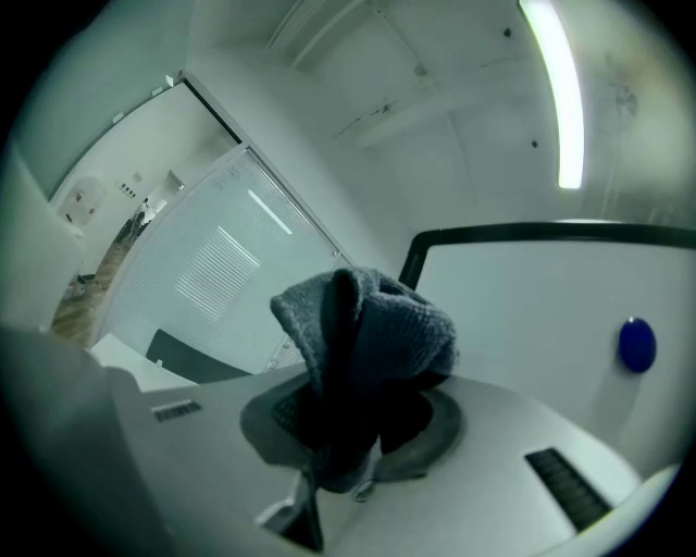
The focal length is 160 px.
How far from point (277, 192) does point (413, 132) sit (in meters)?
1.61

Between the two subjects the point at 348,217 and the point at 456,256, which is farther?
the point at 348,217

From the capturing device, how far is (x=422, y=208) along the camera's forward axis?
223.7 centimetres

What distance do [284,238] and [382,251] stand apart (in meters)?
1.33

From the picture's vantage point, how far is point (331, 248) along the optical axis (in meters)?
1.64

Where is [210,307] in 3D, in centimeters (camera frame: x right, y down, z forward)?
(-100.5, 21.0, 94.3)

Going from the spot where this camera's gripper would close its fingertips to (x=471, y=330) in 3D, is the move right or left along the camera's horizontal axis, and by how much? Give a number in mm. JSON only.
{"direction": "right", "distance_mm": 79}

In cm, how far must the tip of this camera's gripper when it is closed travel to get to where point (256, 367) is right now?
152.0

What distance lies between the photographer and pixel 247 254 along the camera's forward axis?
3.638 ft

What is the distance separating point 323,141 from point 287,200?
2.690 feet

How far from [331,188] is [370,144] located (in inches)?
33.15

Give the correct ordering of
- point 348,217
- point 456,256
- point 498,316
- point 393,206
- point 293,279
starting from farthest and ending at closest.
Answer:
point 393,206, point 348,217, point 293,279, point 456,256, point 498,316

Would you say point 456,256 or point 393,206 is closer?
point 456,256

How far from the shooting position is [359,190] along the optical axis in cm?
181.9

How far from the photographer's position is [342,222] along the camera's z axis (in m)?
1.69

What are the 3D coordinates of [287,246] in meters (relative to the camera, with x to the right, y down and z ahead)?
(-0.549, -0.267, 1.330)

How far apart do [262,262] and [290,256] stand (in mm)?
249

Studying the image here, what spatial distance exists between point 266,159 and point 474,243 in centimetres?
154.9

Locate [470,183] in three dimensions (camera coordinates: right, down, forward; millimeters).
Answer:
(1438, -1151, 1579)

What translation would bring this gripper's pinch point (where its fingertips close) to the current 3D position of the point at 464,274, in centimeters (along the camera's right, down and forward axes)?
(9.1, -5.5, 0.1)

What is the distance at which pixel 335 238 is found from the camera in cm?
163.4

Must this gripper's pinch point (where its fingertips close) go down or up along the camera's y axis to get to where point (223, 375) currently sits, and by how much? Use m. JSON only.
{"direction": "down", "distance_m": 0.715}

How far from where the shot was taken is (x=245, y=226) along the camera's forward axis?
42.22 inches

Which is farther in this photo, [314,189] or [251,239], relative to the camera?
[314,189]

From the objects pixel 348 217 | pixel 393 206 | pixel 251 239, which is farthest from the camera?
pixel 393 206

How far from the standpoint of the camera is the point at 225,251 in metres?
1.00

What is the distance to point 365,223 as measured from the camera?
1.94m
